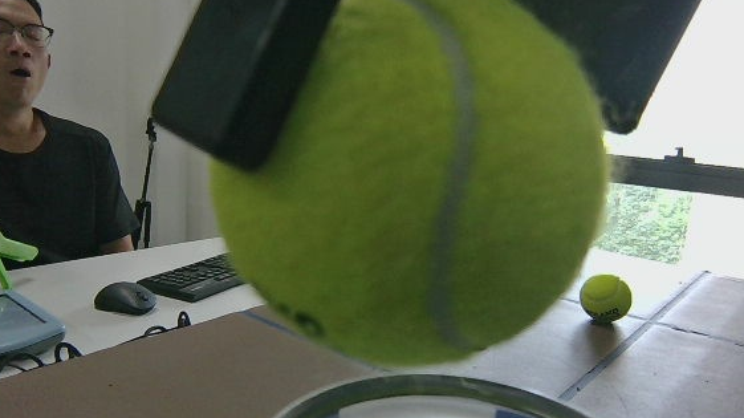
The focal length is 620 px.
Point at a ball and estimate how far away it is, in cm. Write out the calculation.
Pixel: (417, 216)
Opposite edges: (307, 334), (542, 26)
Size in pixels = sqrt((542 - 307)**2 + (334 - 26)**2) = 387 px
Real size ~ 8.6 cm
Distance from the camera = focal length * real size / size in pixels = 620 * 8.6 / 387 = 13.8 cm
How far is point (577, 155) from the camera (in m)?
0.131
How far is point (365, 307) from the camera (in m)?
0.135
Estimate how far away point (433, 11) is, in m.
0.130
